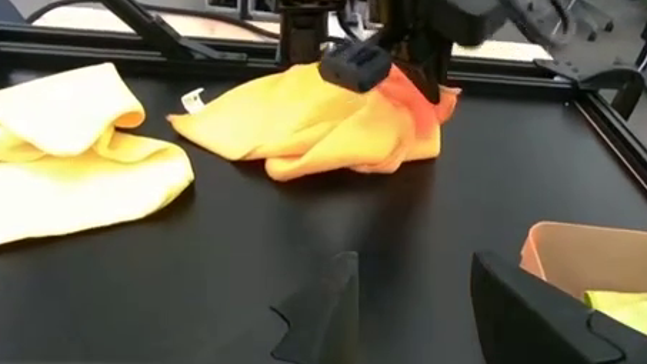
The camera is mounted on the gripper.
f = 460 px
[request] Pixel column 452, row 273 to pixel column 629, row 200, how far, in inches?
[reply] 8.8in
[request] What's the straight distance from pixel column 83, row 87 over to pixel column 210, row 53, in inches?
[reply] 6.0in
[request] If you measured straight from pixel column 369, row 113 to pixel column 282, row 217 with a ruler, what would you get, in inches?
[reply] 5.6in
[request] Report the depth value at pixel column 83, row 87. I need it in inches.
[reply] 17.5in
[request] which one closer to camera, pixel column 210, row 53 or pixel column 369, row 113?
[reply] pixel column 369, row 113
[request] What's the camera depth reading for pixel column 282, row 217, in inches?
[reply] 15.2in
[request] Is pixel column 629, row 200 less than 9in from the camera? True or false?
[reply] false
